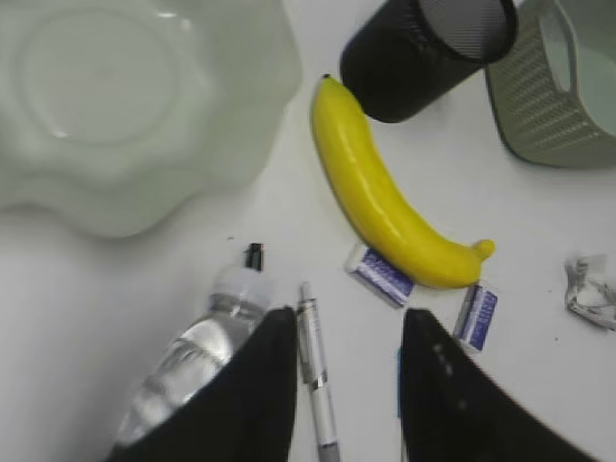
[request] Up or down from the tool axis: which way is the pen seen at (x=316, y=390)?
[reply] Down.
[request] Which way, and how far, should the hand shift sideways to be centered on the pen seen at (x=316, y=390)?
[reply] Left 0.7 inches.
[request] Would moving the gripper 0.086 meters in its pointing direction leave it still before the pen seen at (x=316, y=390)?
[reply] Yes.
